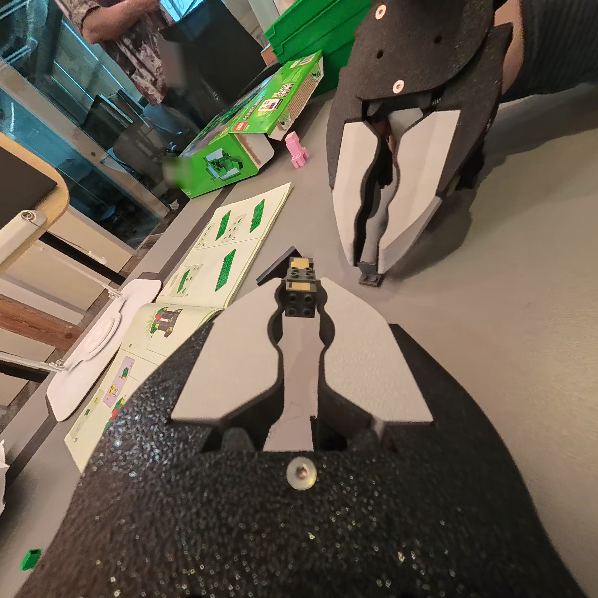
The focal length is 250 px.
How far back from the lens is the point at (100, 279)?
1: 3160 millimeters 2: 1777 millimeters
1
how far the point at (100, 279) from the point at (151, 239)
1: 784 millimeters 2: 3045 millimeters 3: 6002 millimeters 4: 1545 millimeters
1
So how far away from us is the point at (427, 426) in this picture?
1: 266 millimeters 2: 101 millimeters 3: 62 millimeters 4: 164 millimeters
3
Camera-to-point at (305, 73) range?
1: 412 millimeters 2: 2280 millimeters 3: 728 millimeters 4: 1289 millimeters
1
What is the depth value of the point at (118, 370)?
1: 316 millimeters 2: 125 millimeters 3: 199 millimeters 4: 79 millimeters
1
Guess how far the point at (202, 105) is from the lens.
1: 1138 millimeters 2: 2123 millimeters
1
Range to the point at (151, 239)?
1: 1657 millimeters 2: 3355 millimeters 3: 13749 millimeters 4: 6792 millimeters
2
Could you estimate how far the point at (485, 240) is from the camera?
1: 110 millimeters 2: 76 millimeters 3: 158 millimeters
3
